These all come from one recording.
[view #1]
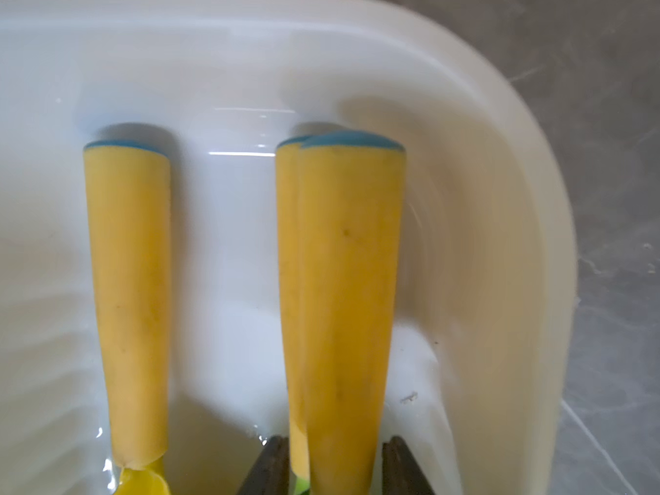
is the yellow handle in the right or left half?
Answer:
left
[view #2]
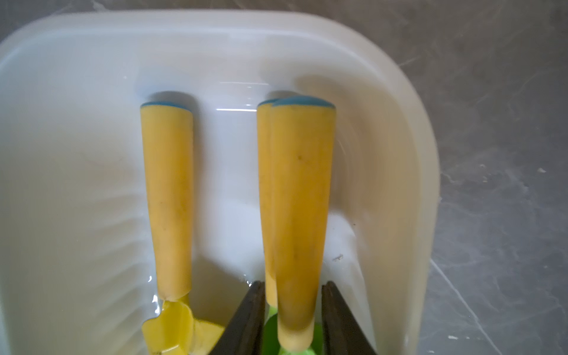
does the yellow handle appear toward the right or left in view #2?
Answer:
left
